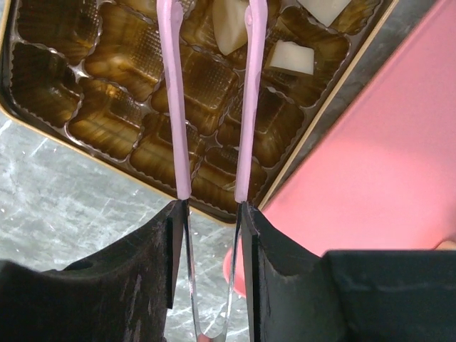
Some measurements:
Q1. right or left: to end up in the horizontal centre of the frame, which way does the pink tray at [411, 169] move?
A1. Left.

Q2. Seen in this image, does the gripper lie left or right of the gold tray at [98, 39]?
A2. Right.

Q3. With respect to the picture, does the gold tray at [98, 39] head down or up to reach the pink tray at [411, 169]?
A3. Down.

